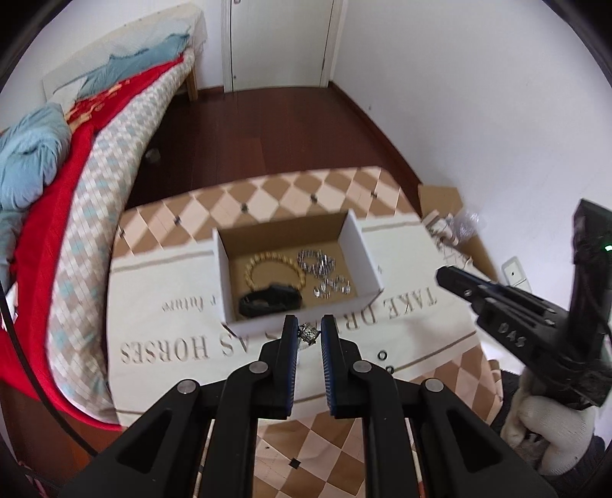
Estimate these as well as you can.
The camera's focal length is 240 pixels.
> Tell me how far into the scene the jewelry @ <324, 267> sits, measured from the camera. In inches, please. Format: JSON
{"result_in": 13.3}
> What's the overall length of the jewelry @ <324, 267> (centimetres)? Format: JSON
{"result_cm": 5.6}
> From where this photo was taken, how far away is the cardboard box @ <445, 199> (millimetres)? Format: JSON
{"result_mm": 773}
